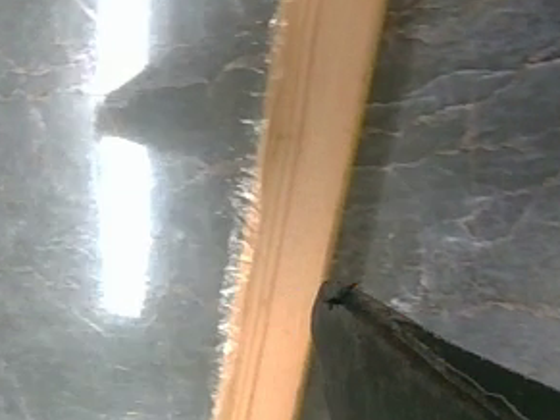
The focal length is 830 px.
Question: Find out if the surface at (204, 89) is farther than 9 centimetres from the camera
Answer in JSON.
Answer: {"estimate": true}

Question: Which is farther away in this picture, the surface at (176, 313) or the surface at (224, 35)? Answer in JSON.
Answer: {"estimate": "surface at (176, 313)"}

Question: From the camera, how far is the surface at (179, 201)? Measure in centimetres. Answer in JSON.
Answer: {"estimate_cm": 19.8}

